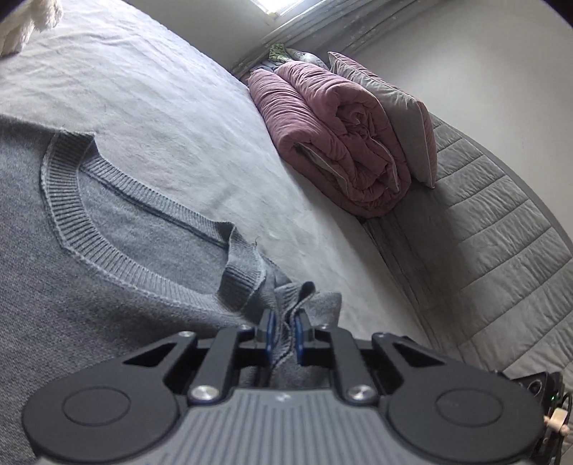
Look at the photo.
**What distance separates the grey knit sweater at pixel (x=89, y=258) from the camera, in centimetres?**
11.3

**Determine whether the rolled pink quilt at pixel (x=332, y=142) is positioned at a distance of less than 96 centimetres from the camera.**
yes

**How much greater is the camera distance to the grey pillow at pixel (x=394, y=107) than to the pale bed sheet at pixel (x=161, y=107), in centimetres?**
35.3

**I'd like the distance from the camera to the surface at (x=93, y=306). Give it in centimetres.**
10.2

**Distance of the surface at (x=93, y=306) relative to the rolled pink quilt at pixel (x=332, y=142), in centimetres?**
67.7

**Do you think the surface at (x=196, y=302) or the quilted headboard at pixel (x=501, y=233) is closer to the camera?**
surface at (x=196, y=302)

